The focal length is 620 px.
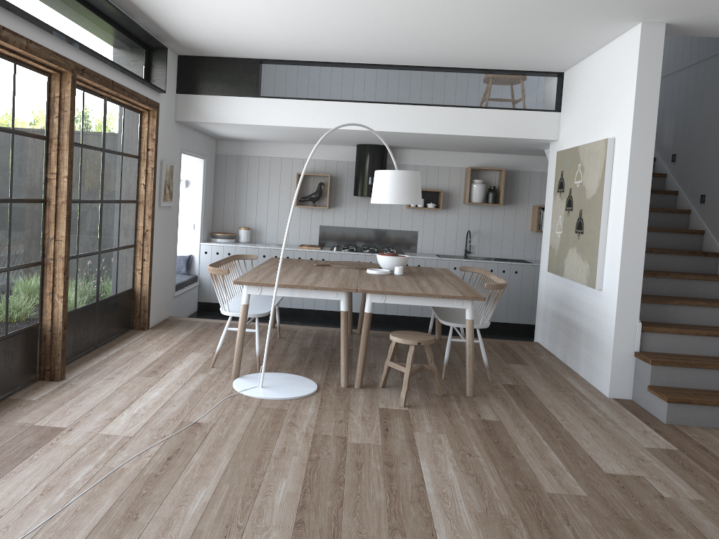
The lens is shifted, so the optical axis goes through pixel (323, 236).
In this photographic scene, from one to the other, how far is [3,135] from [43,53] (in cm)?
57

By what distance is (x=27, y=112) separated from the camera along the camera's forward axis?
4.03 meters

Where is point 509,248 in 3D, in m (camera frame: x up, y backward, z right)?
(-0.16, -8.37, 2.51)

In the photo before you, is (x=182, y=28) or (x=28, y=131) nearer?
(x=28, y=131)

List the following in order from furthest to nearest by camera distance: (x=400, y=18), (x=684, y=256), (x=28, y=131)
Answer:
(x=684, y=256) → (x=400, y=18) → (x=28, y=131)

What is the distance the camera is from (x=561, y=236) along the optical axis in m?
5.95

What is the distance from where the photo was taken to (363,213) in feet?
27.8

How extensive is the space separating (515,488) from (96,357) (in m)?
3.45

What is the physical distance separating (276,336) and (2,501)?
12.0 ft

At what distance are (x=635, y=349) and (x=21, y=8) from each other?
4912mm

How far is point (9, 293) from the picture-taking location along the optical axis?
3953 millimetres

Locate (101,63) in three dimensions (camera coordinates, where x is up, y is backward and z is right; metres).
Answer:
(1.32, -4.75, -1.71)

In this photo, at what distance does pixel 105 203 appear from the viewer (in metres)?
5.35

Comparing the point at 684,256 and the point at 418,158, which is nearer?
the point at 684,256

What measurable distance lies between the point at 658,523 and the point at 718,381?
2112 millimetres

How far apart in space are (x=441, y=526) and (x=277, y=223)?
6.14 meters

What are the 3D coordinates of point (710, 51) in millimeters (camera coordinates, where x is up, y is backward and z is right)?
(1750, -5875, 3655)

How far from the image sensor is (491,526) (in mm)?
2728

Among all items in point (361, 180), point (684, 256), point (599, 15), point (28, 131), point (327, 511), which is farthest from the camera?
point (361, 180)

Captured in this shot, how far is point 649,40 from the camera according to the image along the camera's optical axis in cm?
461

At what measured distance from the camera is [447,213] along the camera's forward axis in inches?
331

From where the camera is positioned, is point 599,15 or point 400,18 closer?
point 599,15

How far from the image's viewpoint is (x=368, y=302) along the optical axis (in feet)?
15.2
